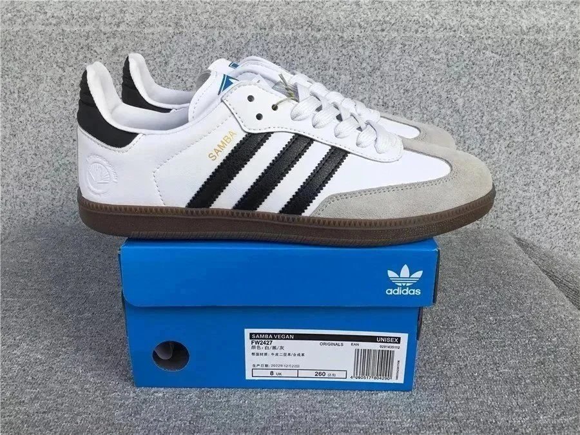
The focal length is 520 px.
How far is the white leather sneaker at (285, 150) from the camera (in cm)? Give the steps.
Opposite edges: (76, 152), (487, 165)
Actual size across the view: about 27.5 cm
Size in pixels = sqrt((487 - 76)^2 + (165 - 152)^2) = 411 px
Distance from the camera = focal length * actual size / size in pixels = 520 * 27.5 / 411 = 34.8 cm
